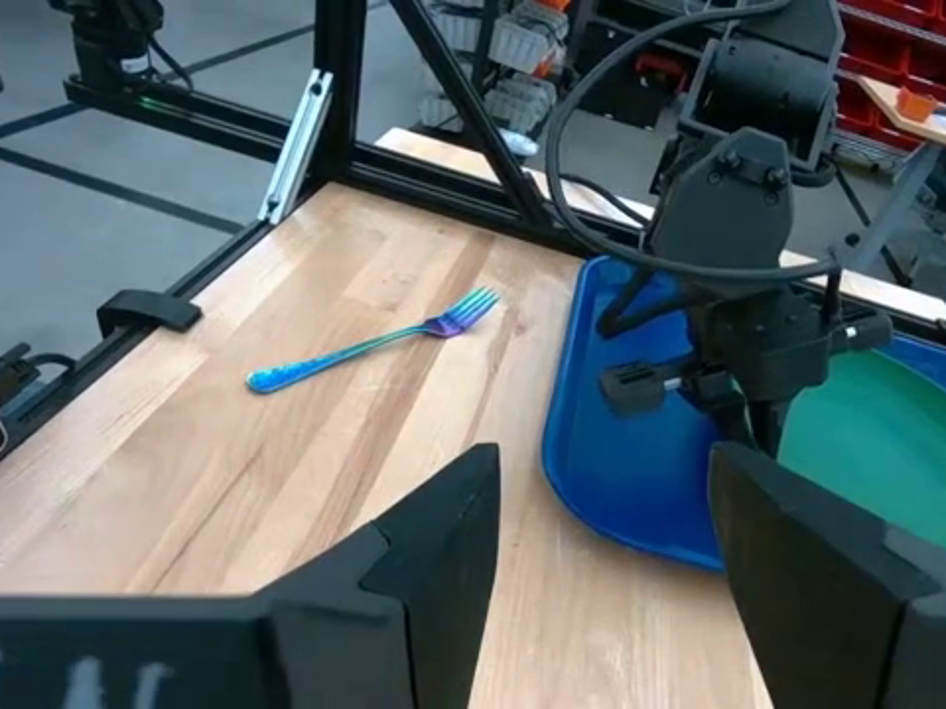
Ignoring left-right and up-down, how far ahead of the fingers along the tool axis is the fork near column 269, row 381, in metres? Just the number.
0.278
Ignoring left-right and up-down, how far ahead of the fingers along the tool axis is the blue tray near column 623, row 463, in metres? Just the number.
0.282
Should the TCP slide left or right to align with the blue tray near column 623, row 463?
right
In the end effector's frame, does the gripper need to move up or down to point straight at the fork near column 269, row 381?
down
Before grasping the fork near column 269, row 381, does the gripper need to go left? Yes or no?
yes
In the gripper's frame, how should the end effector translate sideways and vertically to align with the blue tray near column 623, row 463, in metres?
right by 0.045; down by 0.161
